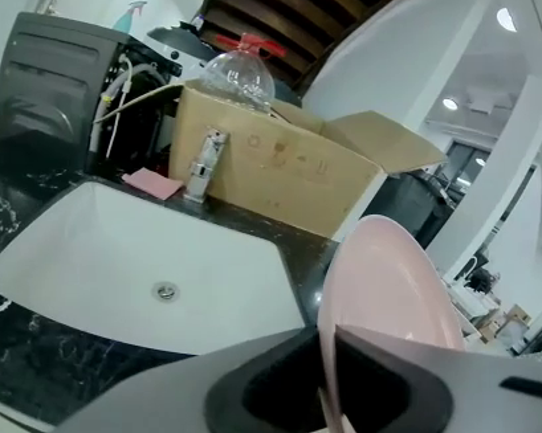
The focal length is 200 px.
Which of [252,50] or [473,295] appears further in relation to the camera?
[473,295]

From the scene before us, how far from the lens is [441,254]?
1.029m

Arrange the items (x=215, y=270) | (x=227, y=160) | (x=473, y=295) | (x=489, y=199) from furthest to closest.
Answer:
(x=473, y=295) → (x=489, y=199) → (x=227, y=160) → (x=215, y=270)

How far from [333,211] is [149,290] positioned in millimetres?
509

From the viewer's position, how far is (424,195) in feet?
3.143

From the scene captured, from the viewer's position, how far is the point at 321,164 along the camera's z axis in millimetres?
498

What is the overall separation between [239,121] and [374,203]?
87.3 cm

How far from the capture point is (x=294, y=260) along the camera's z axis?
0.448m

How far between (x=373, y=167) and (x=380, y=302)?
46.4cm

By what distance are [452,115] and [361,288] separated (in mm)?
7472

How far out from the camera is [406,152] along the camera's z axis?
55.0cm

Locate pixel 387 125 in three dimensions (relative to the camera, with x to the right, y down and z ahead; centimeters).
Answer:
(48.6, -40.7, 72.7)

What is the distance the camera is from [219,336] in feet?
0.720

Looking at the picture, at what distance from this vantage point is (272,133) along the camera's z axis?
1.487 ft

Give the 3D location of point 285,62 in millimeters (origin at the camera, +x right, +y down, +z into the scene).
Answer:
(84, -1579, 1788)

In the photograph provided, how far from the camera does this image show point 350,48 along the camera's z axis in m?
1.494

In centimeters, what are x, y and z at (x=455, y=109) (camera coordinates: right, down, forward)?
(546.8, -349.4, 413.6)

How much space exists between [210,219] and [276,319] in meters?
0.261

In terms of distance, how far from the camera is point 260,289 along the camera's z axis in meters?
0.327

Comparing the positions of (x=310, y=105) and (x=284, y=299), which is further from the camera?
(x=310, y=105)

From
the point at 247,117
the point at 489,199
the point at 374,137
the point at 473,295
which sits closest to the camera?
the point at 247,117

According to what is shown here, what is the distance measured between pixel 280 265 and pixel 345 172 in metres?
0.307

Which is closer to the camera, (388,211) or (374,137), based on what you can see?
(374,137)
